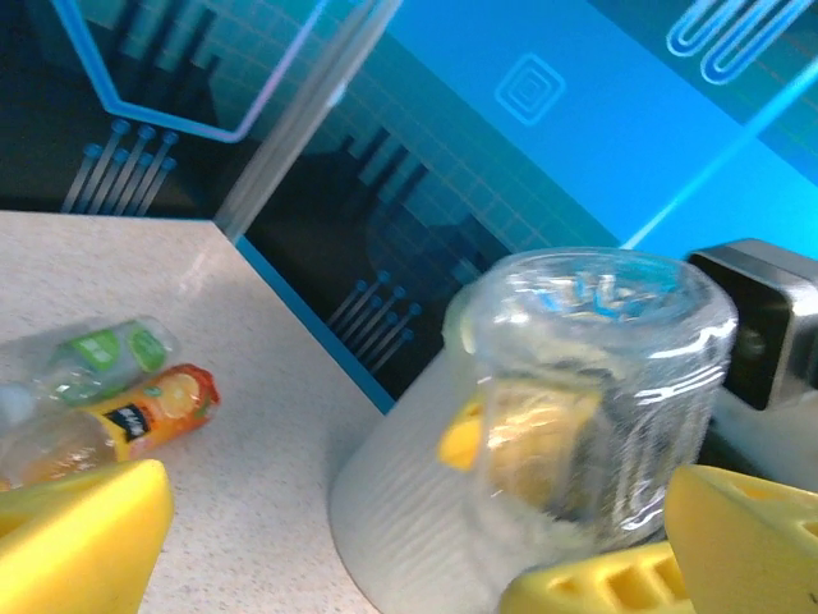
If the robot turns its camera a little to the left, does the orange-labelled bottle at column 134, row 422 move toward the middle of the view?
yes
Seen from the camera, would moving rightward make the gripper's sideways miss of the orange-labelled bottle at column 134, row 422 worse?
yes
